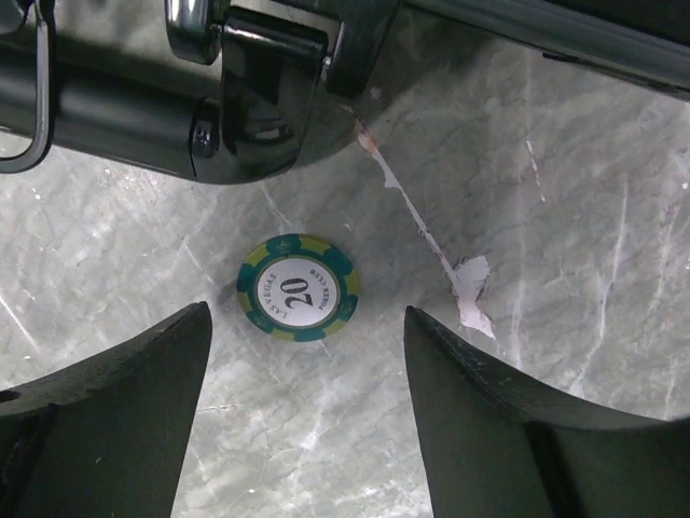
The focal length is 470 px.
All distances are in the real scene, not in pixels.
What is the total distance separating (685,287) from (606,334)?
28mm

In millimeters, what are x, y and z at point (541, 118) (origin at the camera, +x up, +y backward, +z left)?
(38, -129, -54)

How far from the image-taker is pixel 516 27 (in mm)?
73

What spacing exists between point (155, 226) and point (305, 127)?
0.070m

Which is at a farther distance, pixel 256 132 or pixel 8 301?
pixel 8 301

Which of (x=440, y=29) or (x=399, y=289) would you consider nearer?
(x=440, y=29)

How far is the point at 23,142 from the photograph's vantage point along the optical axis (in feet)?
0.427

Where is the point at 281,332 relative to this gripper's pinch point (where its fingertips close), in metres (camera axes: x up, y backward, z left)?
(-0.007, -0.013, 0.009)

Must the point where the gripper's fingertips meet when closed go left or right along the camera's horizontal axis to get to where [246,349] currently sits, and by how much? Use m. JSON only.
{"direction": "left", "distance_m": 0.023}

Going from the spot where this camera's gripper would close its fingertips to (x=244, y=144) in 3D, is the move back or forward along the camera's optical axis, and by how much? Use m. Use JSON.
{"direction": "back", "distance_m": 0.045}

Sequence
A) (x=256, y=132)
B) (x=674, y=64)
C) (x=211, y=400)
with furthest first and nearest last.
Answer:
(x=211, y=400), (x=256, y=132), (x=674, y=64)

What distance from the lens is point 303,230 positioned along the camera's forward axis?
144 millimetres

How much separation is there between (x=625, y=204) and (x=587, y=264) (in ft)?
0.070

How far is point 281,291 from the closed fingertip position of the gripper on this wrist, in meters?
0.012

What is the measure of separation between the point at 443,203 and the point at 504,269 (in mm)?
31

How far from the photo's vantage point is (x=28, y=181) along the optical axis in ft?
0.446

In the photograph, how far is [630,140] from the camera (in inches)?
5.20

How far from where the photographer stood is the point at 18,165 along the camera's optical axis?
0.346 ft

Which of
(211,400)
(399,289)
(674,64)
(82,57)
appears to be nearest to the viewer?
(674,64)

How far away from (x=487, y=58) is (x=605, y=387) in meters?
0.127

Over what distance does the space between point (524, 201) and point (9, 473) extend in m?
0.135

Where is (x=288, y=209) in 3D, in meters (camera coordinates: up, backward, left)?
(0.015, -0.141, 0.017)

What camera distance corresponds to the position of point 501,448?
6.8 centimetres

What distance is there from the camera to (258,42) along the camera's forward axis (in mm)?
77

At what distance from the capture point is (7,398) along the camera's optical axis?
0.072 meters

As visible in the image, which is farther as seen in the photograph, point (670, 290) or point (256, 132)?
point (670, 290)

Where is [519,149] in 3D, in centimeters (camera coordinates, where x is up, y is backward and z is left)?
(3.1, -13.3, -4.9)
